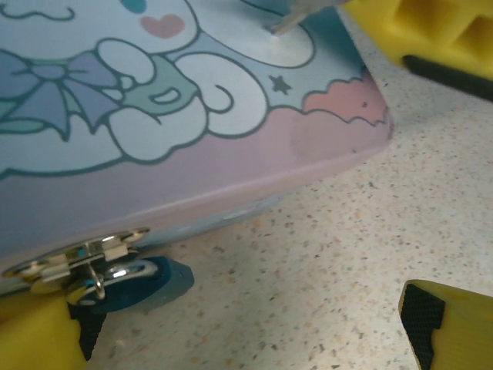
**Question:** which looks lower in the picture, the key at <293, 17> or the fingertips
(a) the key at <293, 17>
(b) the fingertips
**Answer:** b

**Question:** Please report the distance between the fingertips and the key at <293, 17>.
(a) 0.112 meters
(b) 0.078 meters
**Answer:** b

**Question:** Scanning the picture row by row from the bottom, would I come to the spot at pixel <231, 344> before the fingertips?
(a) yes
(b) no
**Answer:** a

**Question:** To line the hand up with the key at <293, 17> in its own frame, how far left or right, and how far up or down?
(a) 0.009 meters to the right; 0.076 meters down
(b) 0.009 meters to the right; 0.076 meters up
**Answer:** b

